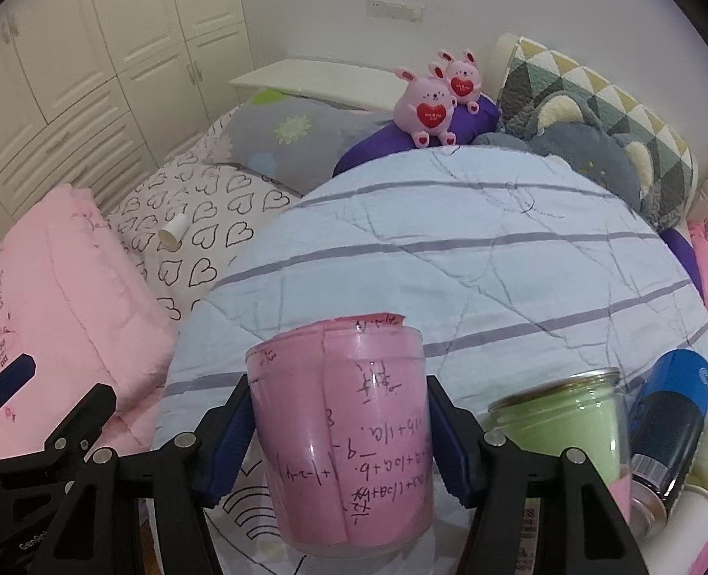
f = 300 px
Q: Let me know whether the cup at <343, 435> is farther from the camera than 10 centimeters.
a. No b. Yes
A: a
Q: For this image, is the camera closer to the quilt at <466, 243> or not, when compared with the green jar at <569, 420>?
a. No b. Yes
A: a
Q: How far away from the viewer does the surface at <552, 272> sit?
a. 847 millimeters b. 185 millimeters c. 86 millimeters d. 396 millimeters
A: b
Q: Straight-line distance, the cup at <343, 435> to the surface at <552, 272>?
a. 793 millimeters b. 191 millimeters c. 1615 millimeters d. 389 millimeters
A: b
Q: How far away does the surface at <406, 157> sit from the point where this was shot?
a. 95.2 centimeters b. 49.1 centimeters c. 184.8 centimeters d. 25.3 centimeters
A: d
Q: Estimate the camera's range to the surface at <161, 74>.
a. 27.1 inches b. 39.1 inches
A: b
